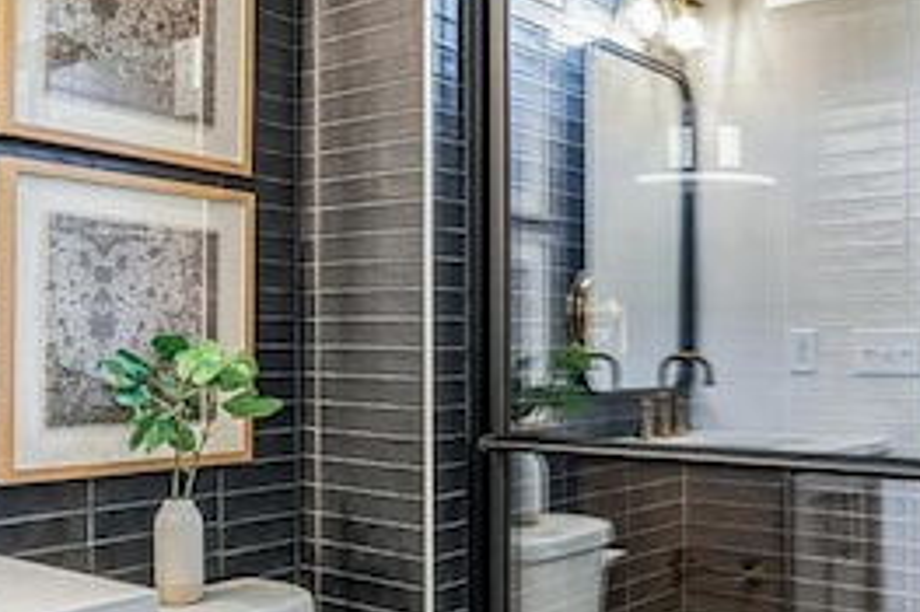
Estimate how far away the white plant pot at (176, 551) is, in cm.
161.5
